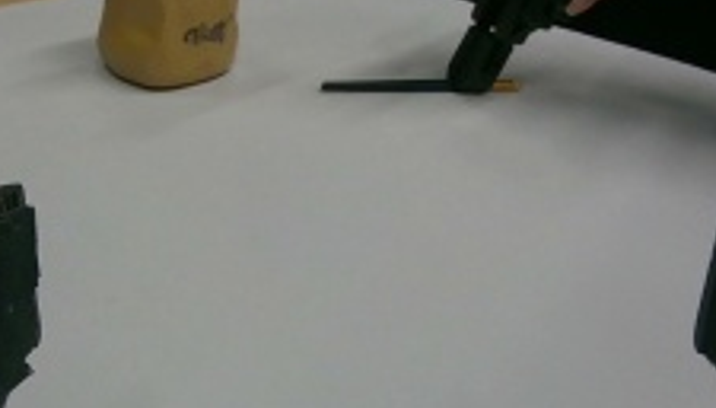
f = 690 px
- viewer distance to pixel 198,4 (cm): 38
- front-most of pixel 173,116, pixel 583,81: pixel 173,116
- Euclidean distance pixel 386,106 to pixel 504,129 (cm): 7
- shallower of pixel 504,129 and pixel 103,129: pixel 103,129
